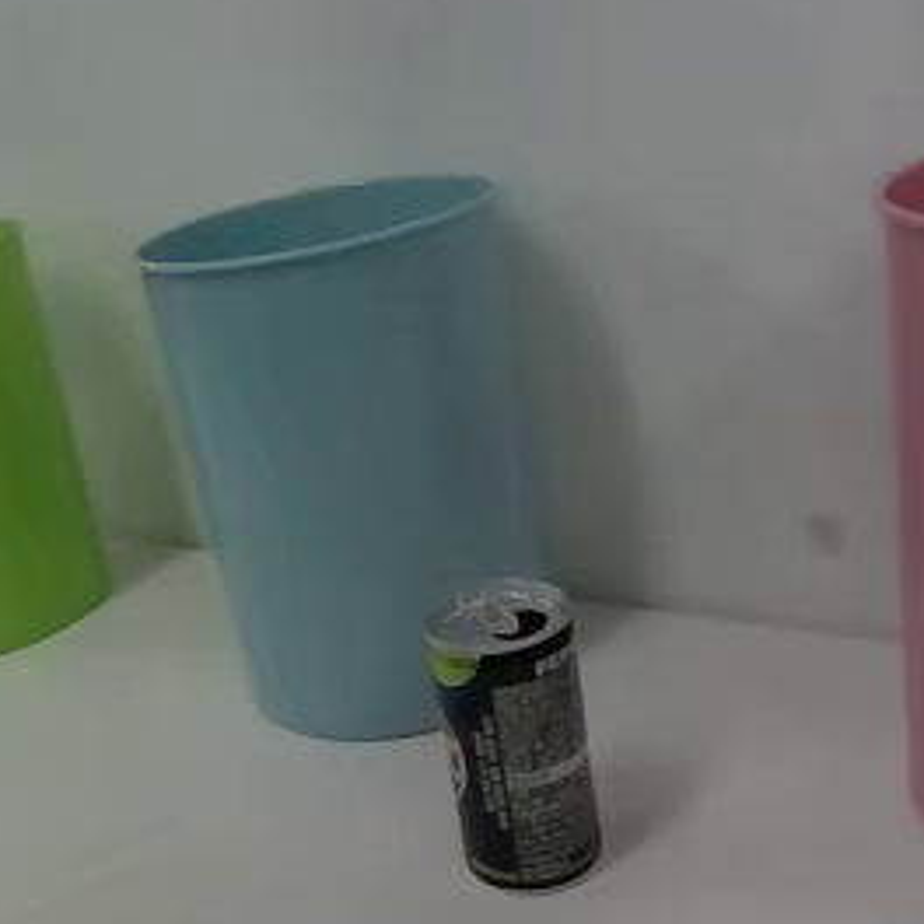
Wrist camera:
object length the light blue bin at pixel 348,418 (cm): 26.4
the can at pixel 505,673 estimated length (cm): 11.0
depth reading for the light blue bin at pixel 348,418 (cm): 55.7
